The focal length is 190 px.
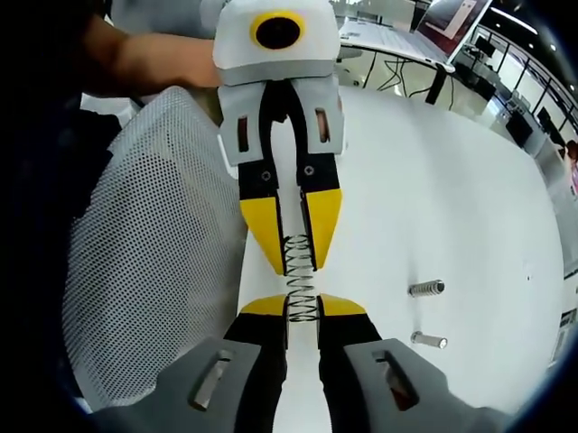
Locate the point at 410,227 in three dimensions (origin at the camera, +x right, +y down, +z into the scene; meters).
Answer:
(0.154, 0.020, 0.224)

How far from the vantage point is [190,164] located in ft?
0.59

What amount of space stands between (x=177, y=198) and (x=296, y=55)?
0.552 feet

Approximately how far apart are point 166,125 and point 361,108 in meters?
0.35

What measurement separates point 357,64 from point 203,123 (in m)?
2.95

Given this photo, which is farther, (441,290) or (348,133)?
(348,133)

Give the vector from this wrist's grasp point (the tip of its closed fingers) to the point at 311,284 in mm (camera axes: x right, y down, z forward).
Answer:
(13, 18, 77)

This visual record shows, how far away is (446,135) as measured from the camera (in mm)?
312

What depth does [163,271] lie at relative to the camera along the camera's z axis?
0.495 feet

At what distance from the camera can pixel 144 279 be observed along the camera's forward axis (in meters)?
0.13

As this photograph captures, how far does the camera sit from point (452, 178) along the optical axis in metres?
0.26

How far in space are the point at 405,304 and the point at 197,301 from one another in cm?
24.4

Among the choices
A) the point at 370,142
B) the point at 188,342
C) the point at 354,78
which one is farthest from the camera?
the point at 354,78

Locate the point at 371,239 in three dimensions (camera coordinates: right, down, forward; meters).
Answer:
(0.093, 0.033, 0.221)

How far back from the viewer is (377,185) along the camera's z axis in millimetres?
255

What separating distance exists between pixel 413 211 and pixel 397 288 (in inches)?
4.34

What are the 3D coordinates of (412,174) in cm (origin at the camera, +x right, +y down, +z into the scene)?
(18.6, -6.2, 26.3)

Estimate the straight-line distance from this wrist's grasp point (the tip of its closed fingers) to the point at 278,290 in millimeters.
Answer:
82

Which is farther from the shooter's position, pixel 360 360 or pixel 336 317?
pixel 336 317

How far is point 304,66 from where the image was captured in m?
0.09

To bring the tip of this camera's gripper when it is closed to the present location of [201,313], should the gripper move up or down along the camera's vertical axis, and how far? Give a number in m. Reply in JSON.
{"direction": "down", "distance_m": 0.057}

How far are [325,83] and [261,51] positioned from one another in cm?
5.0

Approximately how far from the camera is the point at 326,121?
110mm

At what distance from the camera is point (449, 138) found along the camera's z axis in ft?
1.01

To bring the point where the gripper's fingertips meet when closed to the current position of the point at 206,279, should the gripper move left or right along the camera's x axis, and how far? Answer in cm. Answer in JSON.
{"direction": "left", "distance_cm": 11.1}

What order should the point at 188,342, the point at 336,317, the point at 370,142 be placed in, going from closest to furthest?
the point at 336,317 < the point at 188,342 < the point at 370,142
